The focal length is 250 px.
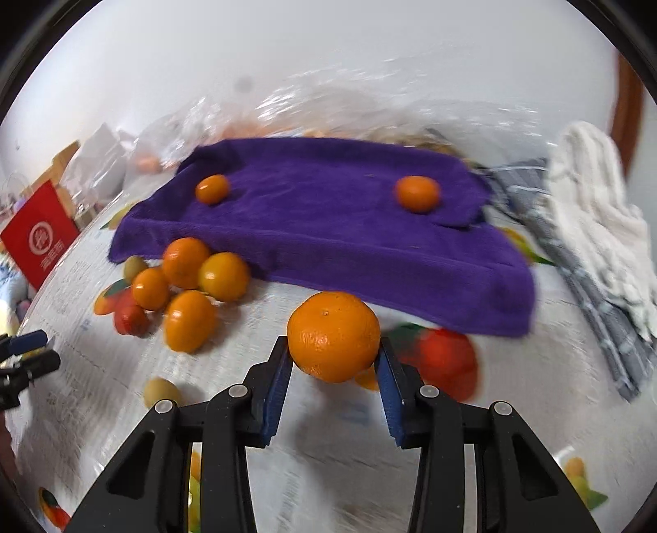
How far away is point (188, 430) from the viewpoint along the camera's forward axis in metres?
0.060

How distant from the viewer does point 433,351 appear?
0.141m

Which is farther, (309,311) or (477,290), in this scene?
(477,290)

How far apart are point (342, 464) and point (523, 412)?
11.4 cm

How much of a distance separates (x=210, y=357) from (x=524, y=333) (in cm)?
21.4

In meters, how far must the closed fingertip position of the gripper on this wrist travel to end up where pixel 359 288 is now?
0.047

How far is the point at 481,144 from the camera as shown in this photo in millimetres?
270

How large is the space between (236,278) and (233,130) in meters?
0.294

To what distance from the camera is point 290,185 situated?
265mm

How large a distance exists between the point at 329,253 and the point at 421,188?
123 millimetres

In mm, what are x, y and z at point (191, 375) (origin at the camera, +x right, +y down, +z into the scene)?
(-87, 59, 130)

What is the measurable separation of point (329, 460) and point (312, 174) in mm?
280

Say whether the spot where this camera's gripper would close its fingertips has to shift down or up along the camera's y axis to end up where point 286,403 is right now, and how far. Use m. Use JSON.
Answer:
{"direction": "down", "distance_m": 0.030}

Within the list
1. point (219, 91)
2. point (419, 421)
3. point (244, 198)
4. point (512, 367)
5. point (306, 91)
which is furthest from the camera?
point (219, 91)

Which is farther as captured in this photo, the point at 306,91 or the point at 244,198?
the point at 306,91

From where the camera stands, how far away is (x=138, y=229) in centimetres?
18.0

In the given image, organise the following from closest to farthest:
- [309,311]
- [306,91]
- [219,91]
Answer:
[309,311]
[306,91]
[219,91]

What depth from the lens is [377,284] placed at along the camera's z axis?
0.156 metres

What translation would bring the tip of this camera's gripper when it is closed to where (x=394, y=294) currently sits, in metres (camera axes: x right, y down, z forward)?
(0.038, -0.027, 0.027)

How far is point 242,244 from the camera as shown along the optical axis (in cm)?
16.2

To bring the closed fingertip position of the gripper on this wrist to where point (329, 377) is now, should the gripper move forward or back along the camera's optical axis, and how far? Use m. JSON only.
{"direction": "back", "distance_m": 0.032}

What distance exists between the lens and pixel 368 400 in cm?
12.4

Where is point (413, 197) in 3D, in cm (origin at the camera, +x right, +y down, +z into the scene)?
(7.4, -7.6, 21.6)

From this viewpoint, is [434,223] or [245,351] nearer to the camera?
[245,351]

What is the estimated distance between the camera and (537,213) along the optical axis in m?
0.198

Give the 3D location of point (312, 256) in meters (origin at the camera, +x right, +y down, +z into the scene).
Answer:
(-0.013, -0.015, 0.157)

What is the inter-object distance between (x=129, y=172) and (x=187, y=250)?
15.90 inches
